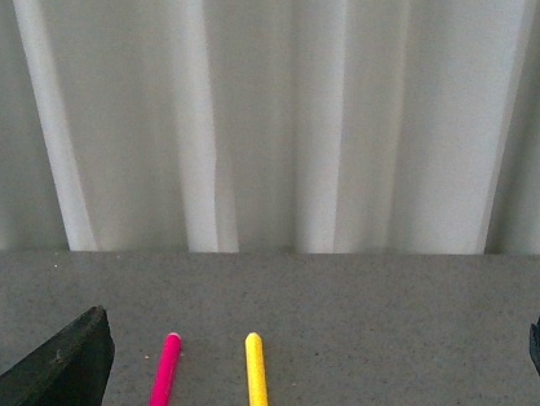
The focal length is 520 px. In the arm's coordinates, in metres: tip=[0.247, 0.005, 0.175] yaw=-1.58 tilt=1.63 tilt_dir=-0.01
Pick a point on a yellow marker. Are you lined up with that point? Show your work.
Yellow marker: at (256, 395)
Where the gripper would land if lowered vertically: below the picture
Error right in the picture ≈ -0.030 m
Error up in the picture ≈ 0.238 m
Picture right, in the arm's axes = (cos(yaw), sin(yaw)) = (cos(-1.58), sin(-1.58)) = (-0.009, -1.000)
Picture up, in the arm's axes = (-sin(yaw), cos(yaw)) = (1.000, -0.009)
Move = error right × picture right + error up × picture up = -0.030 × (-0.009, -1.000) + 0.238 × (1.000, -0.009) = (0.238, 0.028) m
Target = tip + move = (0.247, 0.005) + (0.238, 0.028) = (0.485, 0.033) m
Distance to move = √(0.238² + 0.028²) = 0.240 m
Lined up (within 0.02 m)? 0.240 ≥ 0.02, so no
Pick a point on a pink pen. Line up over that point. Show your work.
Pink pen: at (158, 395)
Where the gripper would land if lowered vertically: below the picture
Error right in the picture ≈ -0.114 m
Error up in the picture ≈ 0.239 m
Picture right, in the arm's axes = (cos(yaw), sin(yaw)) = (cos(-1.58), sin(-1.58)) = (-0.009, -1.000)
Picture up, in the arm's axes = (-sin(yaw), cos(yaw)) = (1.000, -0.009)
Move = error right × picture right + error up × picture up = -0.114 × (-0.009, -1.000) + 0.239 × (1.000, -0.009) = (0.240, 0.112) m
Target = tip + move = (0.247, 0.005) + (0.240, 0.112) = (0.487, 0.117) m
Distance to move = √(0.240² + 0.112²) = 0.265 m
Lined up before moving (within 0.02 m)? 0.265 ≥ 0.02, so no
